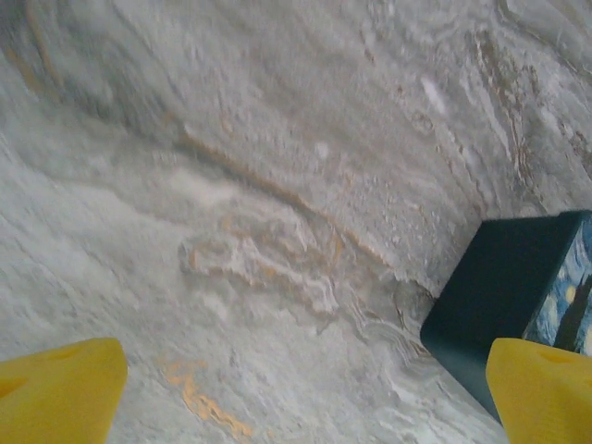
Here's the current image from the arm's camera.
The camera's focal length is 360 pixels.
1. From the spot at (302, 336), how far is the spot at (562, 303)? Report lengths in cm.
15.8 cm
2. Measure the spot at (88, 326) to the spot at (351, 244), straight line. Report lengths in cm.
15.5 cm
3. What's the depth of the spot at (551, 266) in this frame? Report lengths in cm.
21.9 cm
4. Depth to the spot at (351, 244), please. Report lengths in cm.
23.8 cm
